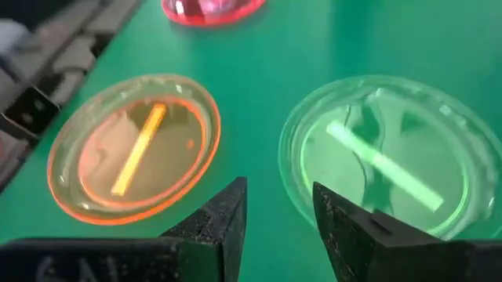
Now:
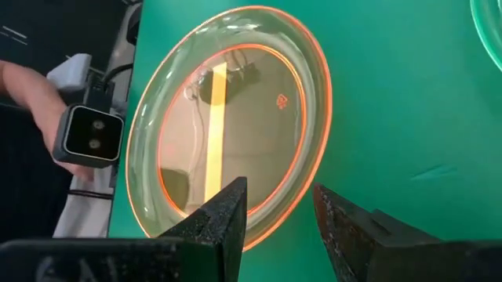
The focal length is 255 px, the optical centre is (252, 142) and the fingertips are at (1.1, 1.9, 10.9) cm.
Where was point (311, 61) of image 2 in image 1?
[214, 126]
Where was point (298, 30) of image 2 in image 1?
[212, 106]
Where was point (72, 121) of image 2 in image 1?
[20, 96]
